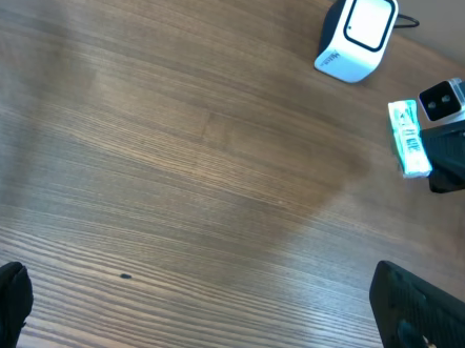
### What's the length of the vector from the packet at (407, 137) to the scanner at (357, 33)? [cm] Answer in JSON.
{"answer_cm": 23.0}

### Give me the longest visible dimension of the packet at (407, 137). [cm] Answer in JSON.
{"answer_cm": 8.0}

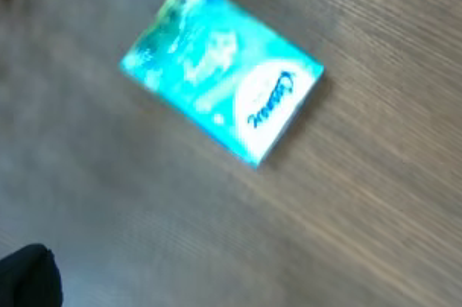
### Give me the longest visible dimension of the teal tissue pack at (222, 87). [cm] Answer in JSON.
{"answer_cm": 7.2}

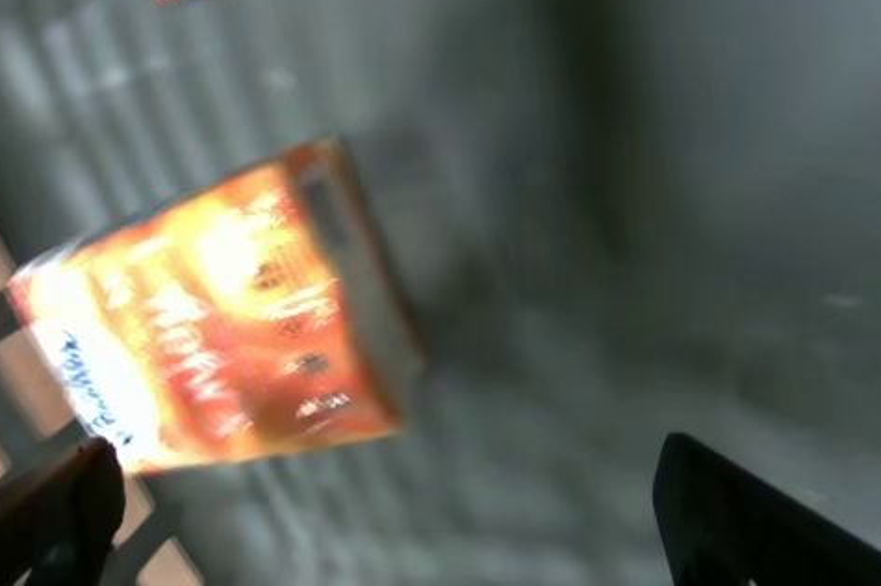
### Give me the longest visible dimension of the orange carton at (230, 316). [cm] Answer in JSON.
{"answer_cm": 7.6}

